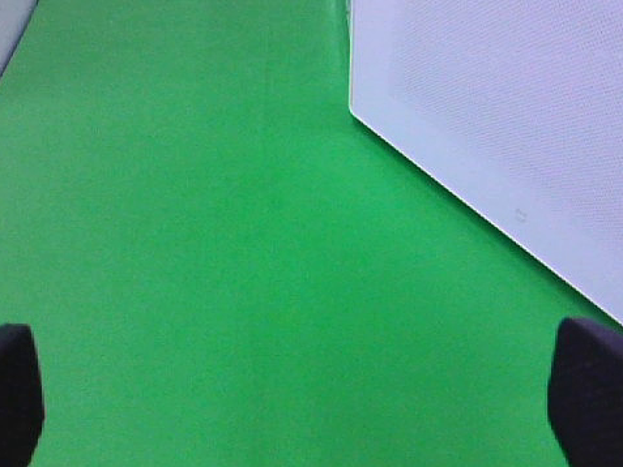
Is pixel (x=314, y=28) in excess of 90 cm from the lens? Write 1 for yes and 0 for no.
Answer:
0
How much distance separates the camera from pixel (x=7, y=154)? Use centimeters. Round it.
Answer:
55 cm
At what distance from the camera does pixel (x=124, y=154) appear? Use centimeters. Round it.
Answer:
54 cm
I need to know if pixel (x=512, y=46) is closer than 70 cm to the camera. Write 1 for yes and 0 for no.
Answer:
1
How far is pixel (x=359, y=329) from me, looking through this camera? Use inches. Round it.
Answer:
16 in
